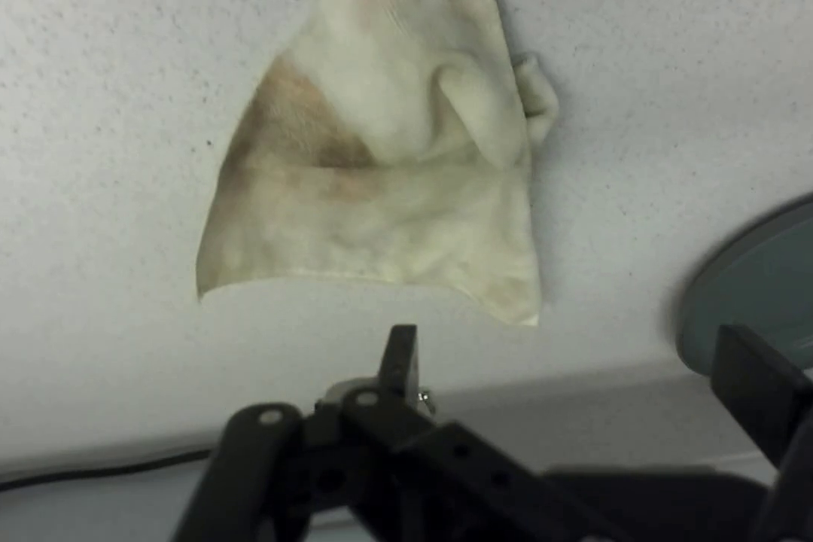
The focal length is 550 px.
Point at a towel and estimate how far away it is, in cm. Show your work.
Pixel: (373, 181)
Opposite edges: (233, 138), (530, 164)
Size in the image = sqrt((530 - 233)^2 + (164 - 138)^2) = 298 px
True size: about 19.0 cm
Distance from the camera = focal length * true size / size in the image = 550 * 19.0 / 298 = 35.1 cm
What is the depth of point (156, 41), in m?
0.288
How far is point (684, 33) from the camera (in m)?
0.323
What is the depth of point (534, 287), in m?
0.473
